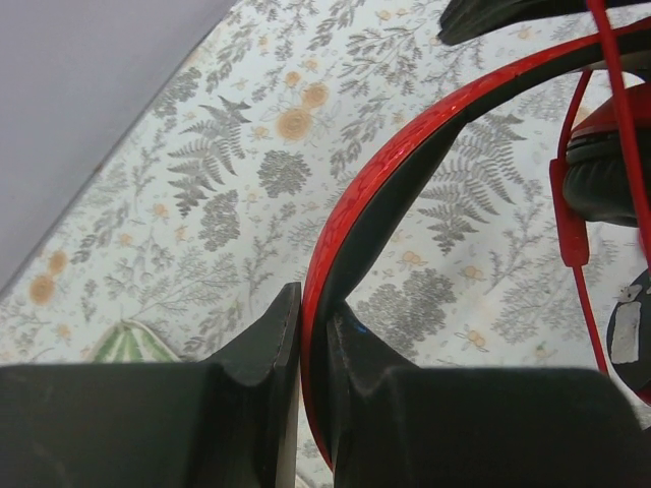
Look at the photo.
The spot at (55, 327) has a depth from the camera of 49.6 cm.
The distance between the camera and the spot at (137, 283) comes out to 47.6 cm.
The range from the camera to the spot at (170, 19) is 48.8 cm.
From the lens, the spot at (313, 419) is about 11.6 cm away.
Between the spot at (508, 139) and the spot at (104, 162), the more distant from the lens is the spot at (104, 162).
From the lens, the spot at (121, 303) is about 47.7 cm away.
